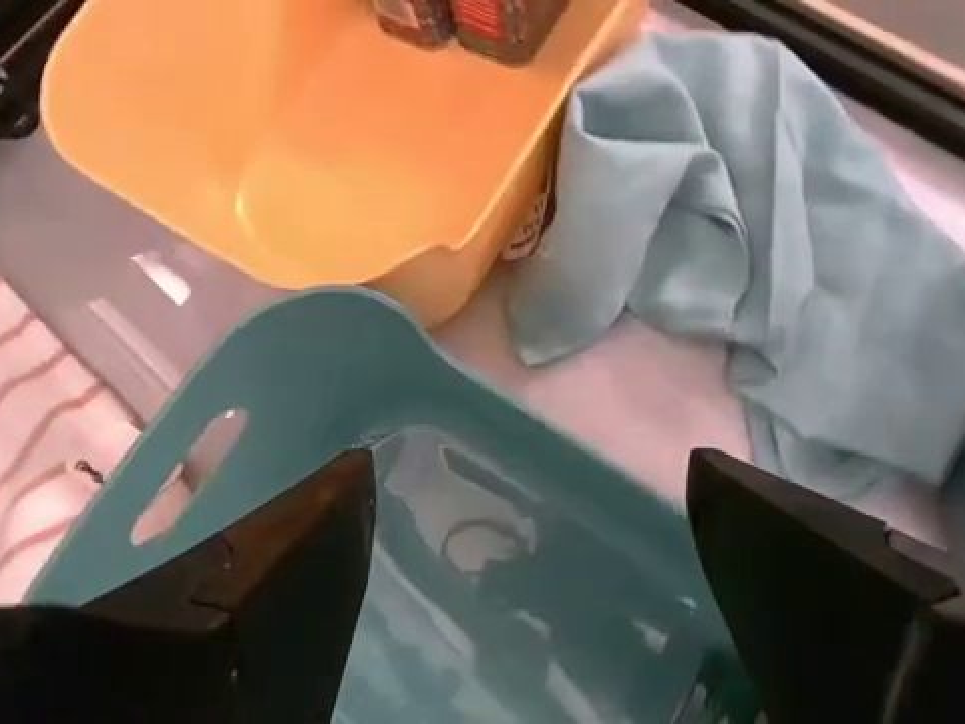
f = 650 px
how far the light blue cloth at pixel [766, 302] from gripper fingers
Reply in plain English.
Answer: 20.4 cm.
